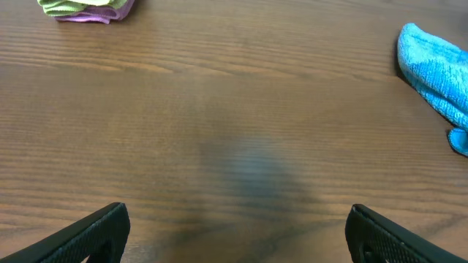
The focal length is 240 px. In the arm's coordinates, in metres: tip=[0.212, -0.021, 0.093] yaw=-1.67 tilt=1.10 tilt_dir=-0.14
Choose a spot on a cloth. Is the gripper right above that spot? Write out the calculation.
Cloth: at (96, 14)
Where the gripper would land: (220, 259)
Offset right in the picture ≈ -0.186 m
Offset up in the picture ≈ 0.290 m
Picture right, in the arm's axes = (cos(yaw), sin(yaw)) = (cos(-1.67), sin(-1.67)) = (-0.099, -0.995)
Picture up, in the arm's axes = (-sin(yaw), cos(yaw)) = (0.995, -0.099)
Move = offset right × picture right + offset up × picture up = -0.186 × (-0.099, -0.995) + 0.290 × (0.995, -0.099) = (0.307, 0.156) m
Target = tip + move = (0.212, -0.021) + (0.307, 0.156) = (0.519, 0.135) m
Distance to move = √(0.307² + 0.156²) = 0.344 m
Lined up (within 0.02 m)? 0.344 ≥ 0.02, so no
